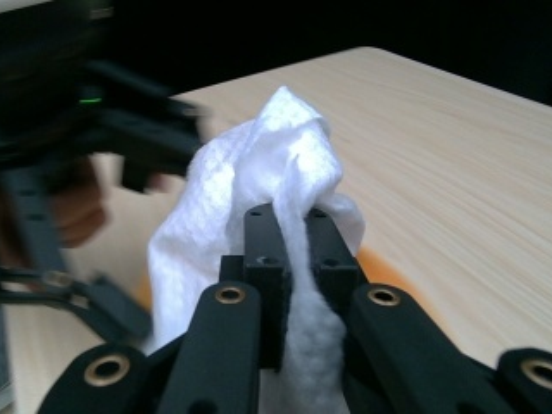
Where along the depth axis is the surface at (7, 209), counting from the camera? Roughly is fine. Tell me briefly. Close to 0.14 metres.
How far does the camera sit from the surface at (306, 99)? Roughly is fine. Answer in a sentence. It's 0.49 metres away.
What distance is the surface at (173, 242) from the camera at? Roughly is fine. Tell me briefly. Approximately 0.10 metres.
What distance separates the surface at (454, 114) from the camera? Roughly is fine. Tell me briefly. About 0.46 metres.
